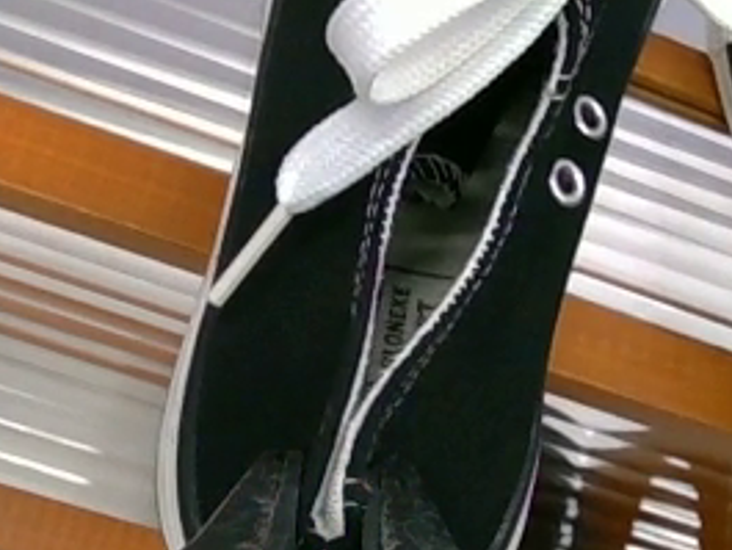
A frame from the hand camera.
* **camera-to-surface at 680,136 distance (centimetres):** 26.9
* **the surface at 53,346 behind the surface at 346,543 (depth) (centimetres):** 35.3
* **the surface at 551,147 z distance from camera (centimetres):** 16.1
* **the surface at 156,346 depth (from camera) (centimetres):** 49.7
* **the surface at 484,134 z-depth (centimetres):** 16.0
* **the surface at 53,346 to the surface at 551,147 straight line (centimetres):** 36.9
